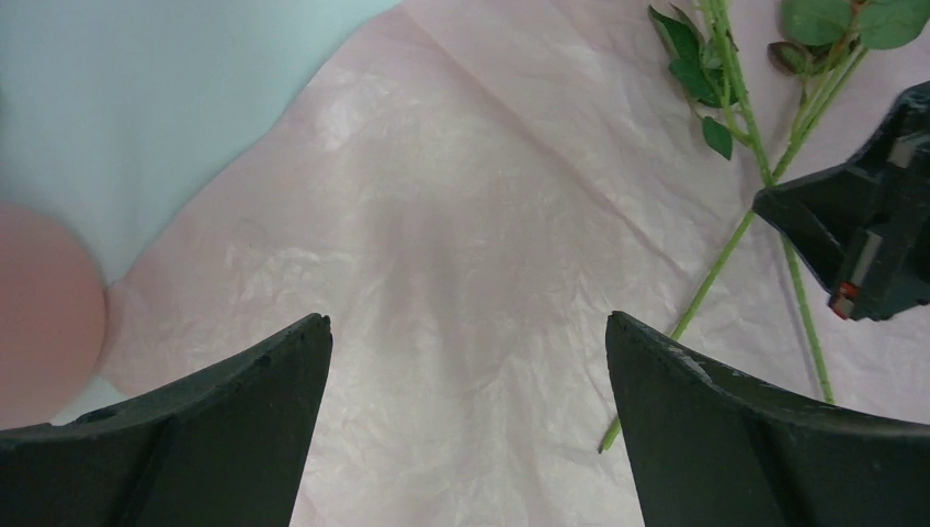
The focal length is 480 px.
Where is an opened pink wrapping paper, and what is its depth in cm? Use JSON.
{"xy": [439, 220], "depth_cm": 27.1}
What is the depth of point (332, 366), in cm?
25.9
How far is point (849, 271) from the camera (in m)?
0.20
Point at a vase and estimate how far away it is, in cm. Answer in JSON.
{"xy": [44, 313], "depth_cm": 20.2}
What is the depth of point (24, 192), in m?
0.24
